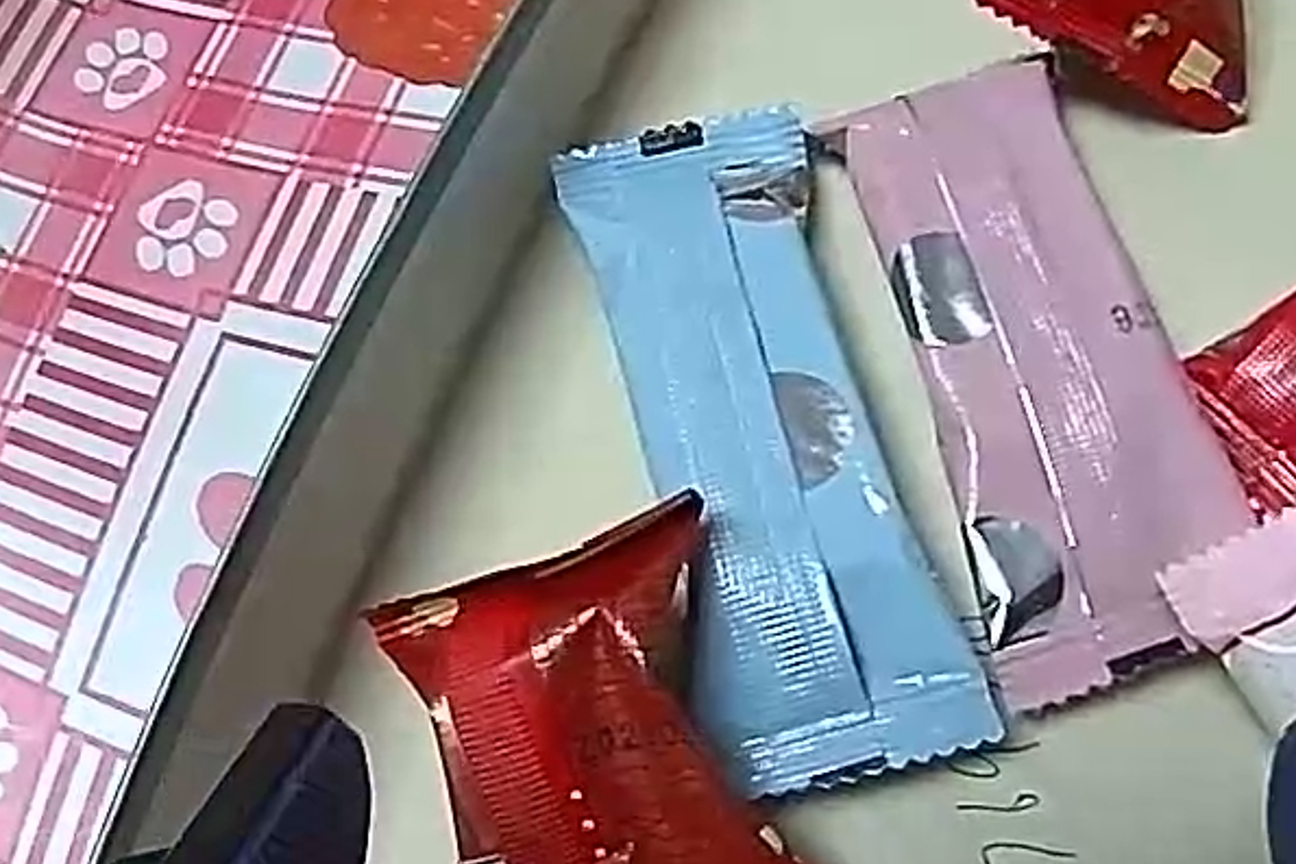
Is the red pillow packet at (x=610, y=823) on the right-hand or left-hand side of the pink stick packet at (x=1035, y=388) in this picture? left
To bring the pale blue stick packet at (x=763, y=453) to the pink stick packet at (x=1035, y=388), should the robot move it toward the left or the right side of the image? right
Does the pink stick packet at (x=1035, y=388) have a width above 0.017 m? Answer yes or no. yes
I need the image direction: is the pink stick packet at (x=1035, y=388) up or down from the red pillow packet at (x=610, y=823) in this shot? up
